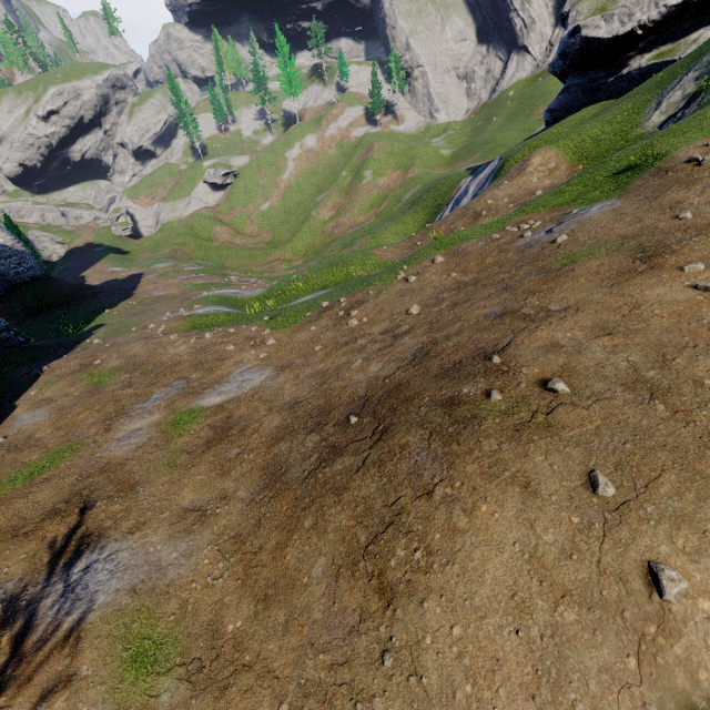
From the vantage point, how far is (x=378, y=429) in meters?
5.39

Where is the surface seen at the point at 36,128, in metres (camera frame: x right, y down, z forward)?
(-62.50, -44.45, 69.56)

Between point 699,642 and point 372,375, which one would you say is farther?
point 372,375

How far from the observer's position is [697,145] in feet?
29.7

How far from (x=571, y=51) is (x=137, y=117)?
90220mm

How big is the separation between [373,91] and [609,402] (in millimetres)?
80117

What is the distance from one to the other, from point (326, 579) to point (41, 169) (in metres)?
104

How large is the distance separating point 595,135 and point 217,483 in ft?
75.0

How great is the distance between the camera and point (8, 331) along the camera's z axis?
55.8 feet

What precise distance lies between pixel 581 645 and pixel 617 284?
17.7ft

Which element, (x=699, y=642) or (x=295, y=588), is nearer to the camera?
(x=699, y=642)

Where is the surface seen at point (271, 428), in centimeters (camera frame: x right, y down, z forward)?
(-173, 152, 734)

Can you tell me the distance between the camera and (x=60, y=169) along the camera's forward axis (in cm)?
7594

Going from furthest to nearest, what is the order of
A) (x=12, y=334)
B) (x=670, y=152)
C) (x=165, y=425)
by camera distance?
(x=12, y=334) > (x=670, y=152) > (x=165, y=425)

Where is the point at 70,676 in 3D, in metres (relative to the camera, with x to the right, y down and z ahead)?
(-3.54, 3.99, 4.41)

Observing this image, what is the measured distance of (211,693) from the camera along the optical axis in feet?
13.2

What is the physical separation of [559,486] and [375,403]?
10.3 feet

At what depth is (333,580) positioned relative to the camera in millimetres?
4230

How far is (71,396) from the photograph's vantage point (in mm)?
10828

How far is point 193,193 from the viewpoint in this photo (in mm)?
70812

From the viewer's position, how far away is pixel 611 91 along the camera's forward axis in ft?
78.3

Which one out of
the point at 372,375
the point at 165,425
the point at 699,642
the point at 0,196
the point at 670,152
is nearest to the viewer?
the point at 699,642

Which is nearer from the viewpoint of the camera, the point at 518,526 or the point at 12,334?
the point at 518,526
